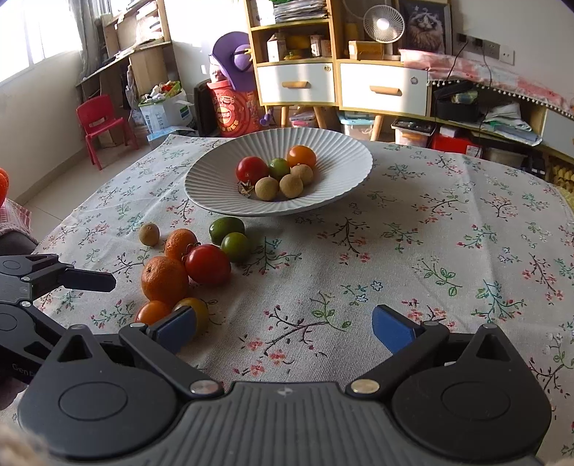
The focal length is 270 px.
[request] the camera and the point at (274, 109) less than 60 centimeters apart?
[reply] no
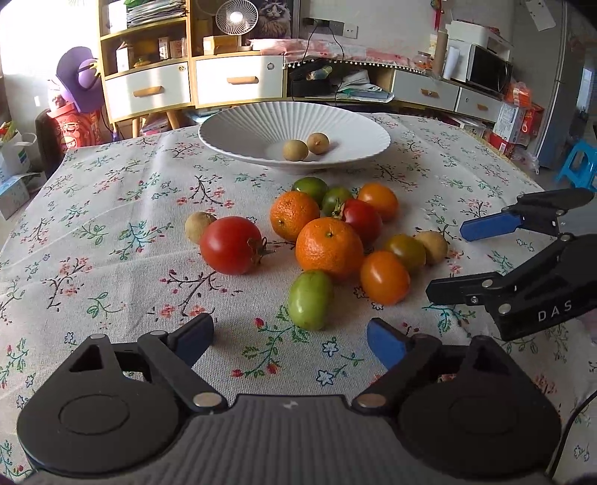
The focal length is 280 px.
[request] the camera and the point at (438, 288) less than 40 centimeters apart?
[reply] yes
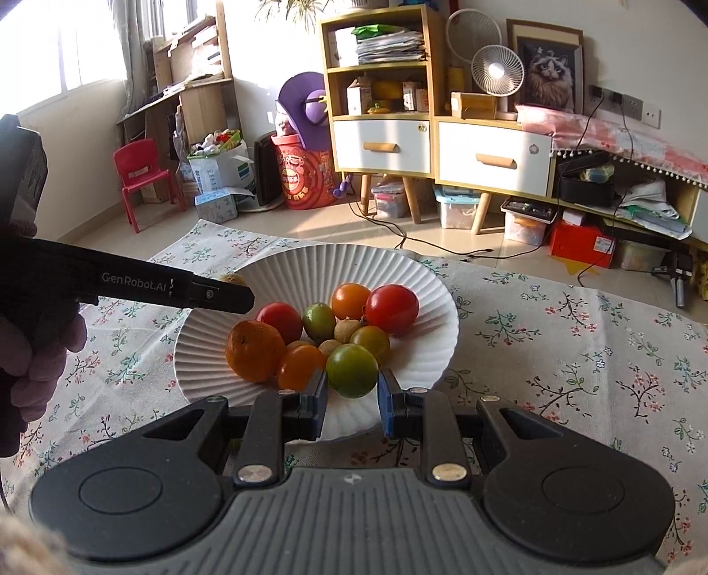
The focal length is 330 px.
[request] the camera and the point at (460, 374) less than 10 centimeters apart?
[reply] no
